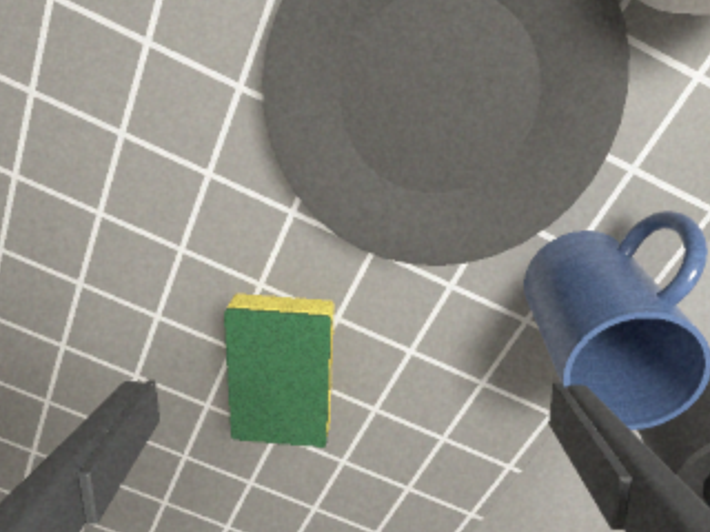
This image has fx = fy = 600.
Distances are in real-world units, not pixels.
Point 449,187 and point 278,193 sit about eleven centimetres from each other.
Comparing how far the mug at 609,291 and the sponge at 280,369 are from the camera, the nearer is the mug.
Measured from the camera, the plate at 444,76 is thirty-five centimetres away.
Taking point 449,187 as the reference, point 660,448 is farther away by nine centimetres.
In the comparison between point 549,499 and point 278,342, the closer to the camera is point 278,342.
